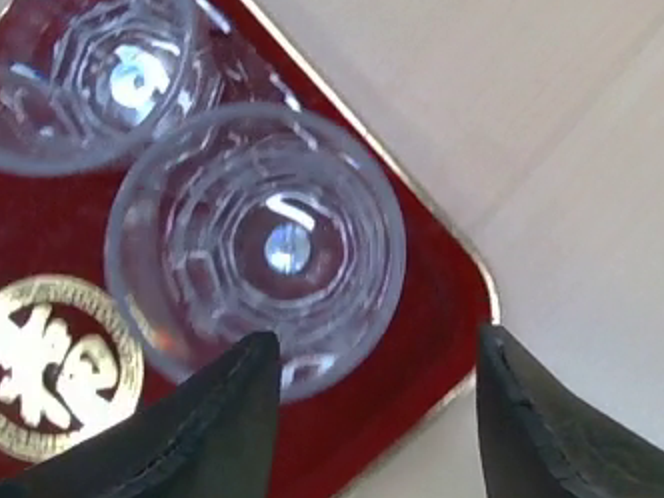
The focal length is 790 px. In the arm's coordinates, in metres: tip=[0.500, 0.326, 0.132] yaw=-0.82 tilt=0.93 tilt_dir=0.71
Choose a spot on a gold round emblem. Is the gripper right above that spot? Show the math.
Gold round emblem: at (51, 357)
Going straight down, the gripper lands at: (376, 327)
Offset right in the picture ~ -0.097 m
Offset up in the picture ~ -0.008 m
Picture right, in the arm's axes = (cos(yaw), sin(yaw)) = (cos(-0.82), sin(-0.82)) = (0.682, -0.731)
Picture up, in the arm's axes = (-sin(yaw), cos(yaw)) = (0.731, 0.682)
Move = offset right * picture right + offset up * picture up = -0.097 * (0.682, -0.731) + (-0.008) * (0.731, 0.682) = (-0.072, 0.065) m
Target = tip + move = (0.500, 0.326) + (-0.072, 0.065) = (0.428, 0.391) m
Length of the move = sqrt((-0.072)**2 + 0.065**2) = 0.097 m
Lined up (within 0.02 m)? 0.097 >= 0.02, so no
